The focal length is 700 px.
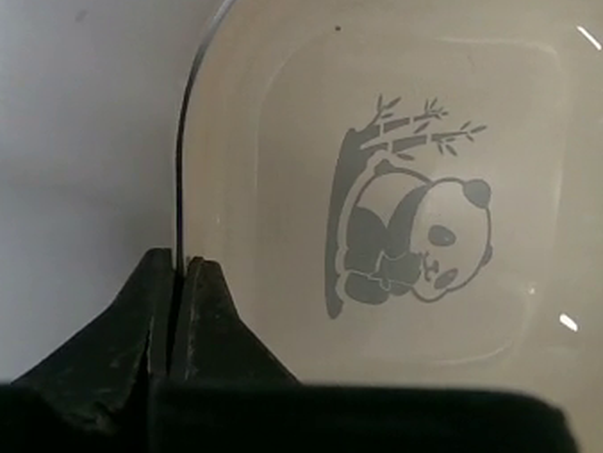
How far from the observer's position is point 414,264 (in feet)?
0.609

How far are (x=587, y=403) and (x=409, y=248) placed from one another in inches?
2.98

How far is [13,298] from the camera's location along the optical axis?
6.12 inches

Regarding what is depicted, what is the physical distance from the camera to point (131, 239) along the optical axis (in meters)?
0.161

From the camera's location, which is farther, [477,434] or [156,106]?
[156,106]

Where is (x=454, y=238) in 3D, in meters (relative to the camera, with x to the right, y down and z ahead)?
(0.039, 0.003, 0.187)

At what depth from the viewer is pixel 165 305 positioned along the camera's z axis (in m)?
0.109

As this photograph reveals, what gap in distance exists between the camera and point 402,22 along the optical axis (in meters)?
0.164

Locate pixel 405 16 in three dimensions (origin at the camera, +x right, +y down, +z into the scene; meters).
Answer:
(0.024, -0.048, 0.163)

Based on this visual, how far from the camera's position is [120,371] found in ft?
0.272

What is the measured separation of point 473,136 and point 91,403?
0.438 ft

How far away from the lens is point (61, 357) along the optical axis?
8.8cm

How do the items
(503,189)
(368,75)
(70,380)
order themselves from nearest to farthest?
1. (70,380)
2. (368,75)
3. (503,189)

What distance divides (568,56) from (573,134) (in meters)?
0.021

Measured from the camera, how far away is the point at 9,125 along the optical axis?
0.144m

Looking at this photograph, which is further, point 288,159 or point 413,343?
point 413,343

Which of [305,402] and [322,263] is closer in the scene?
[305,402]

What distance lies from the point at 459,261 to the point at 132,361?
12.1 cm

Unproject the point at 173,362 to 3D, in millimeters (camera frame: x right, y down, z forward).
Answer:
(-16, 17, 88)

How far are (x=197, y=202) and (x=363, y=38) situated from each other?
0.054 metres

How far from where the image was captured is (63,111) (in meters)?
0.147

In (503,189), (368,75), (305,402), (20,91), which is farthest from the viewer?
(503,189)

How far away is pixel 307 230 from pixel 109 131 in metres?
0.054
